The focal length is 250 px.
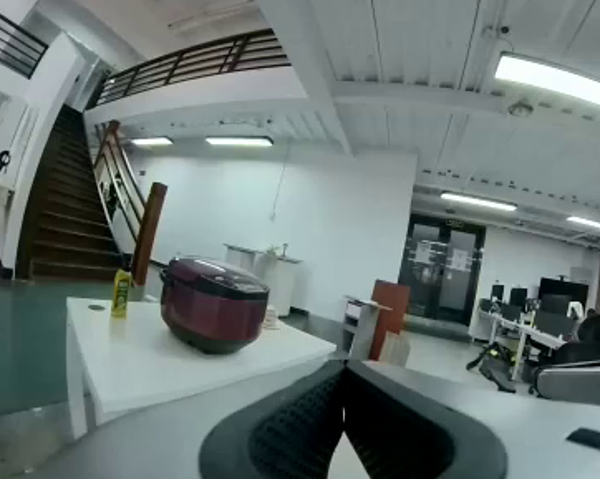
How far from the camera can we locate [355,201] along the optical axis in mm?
3350

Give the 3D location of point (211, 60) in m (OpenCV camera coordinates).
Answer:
(-1.402, -2.657, 3.263)

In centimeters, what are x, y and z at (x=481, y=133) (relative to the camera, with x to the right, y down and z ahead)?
(202.8, -123.1, 226.8)

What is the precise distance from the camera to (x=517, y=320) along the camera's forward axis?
271.0cm

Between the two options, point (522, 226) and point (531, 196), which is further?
point (522, 226)

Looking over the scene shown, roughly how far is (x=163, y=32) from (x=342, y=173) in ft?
22.621

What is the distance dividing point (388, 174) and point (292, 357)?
303.5cm

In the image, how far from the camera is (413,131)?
107.97 inches

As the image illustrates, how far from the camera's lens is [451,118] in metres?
2.236

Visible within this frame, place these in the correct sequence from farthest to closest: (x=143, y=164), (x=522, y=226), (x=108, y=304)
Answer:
(x=143, y=164) > (x=522, y=226) > (x=108, y=304)

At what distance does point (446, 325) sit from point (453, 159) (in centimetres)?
376.5

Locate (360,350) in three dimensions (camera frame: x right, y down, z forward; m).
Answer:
(0.683, 1.313, 2.737)

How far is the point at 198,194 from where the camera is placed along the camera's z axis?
4.392m

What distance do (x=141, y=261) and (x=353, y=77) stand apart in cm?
314.0

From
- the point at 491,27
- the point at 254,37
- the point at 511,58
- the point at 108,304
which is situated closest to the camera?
the point at 108,304

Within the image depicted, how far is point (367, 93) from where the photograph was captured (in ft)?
6.995

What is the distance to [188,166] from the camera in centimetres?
458.9

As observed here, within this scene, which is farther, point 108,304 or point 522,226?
point 522,226

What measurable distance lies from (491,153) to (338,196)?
213.7 cm

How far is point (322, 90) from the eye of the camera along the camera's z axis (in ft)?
7.010

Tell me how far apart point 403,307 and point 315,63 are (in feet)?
9.028

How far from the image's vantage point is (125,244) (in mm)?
5107

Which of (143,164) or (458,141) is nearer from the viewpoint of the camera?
(458,141)
